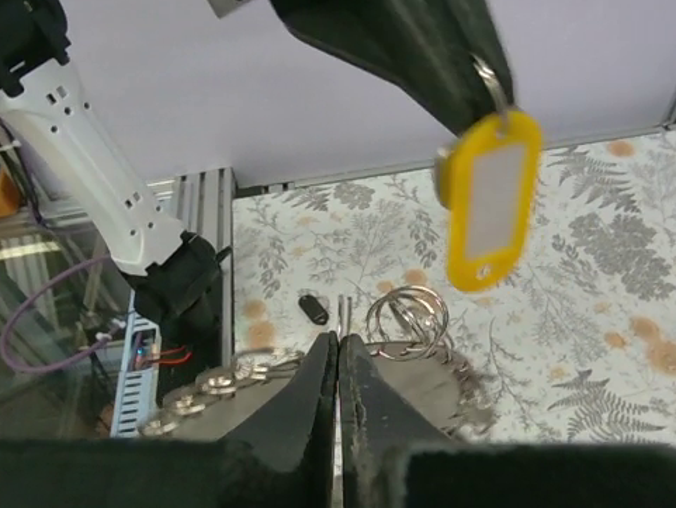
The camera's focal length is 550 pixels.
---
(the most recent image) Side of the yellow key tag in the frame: right.
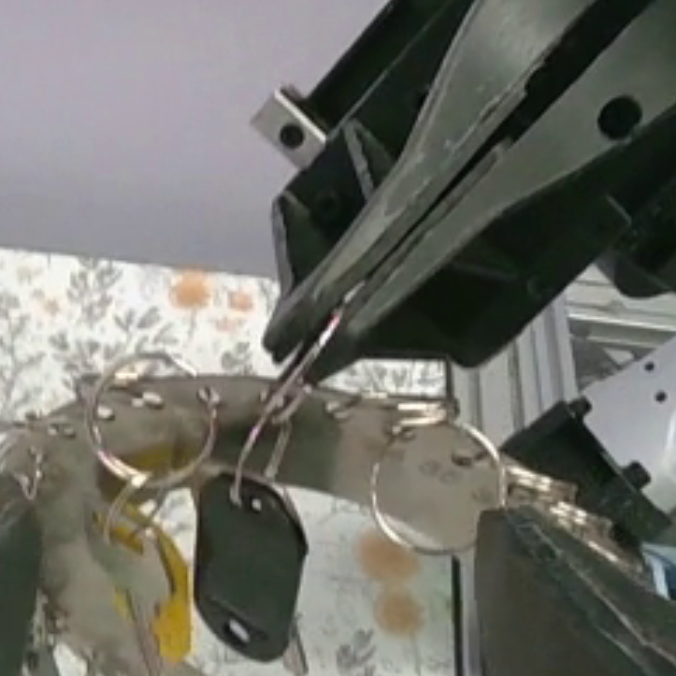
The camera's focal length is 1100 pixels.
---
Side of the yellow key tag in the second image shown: left.
